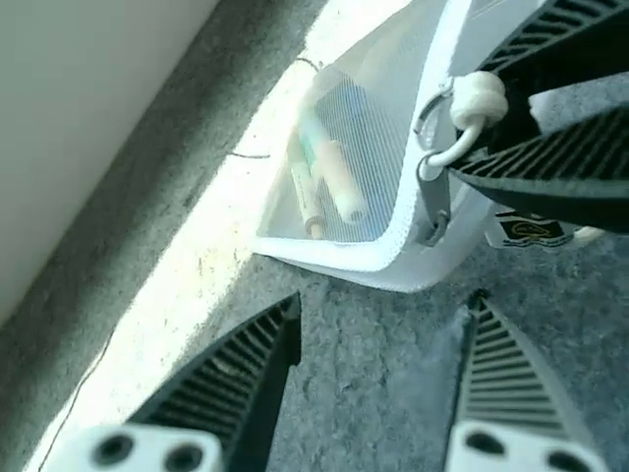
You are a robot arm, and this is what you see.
measured depth of the surface at (462, 109): 108 mm
farther from viewpoint the surface at (71, 38) vs the surface at (555, 118): The surface at (71, 38)
farther one between the surface at (101, 197) and the surface at (100, 377): The surface at (101, 197)
camera distance difference the surface at (258, 345) vs the surface at (610, 196): 32 mm
3D dist the surface at (258, 345) to the surface at (71, 38): 387 mm
estimated 3D distance, the surface at (100, 377) to the surface at (555, 118): 362 mm
